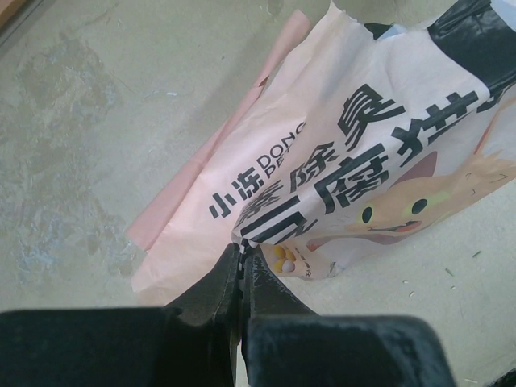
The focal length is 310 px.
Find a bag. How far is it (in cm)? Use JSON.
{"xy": [384, 135], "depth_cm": 10.2}
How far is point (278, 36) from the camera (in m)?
0.255
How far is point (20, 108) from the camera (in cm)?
28.4
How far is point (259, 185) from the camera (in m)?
0.160
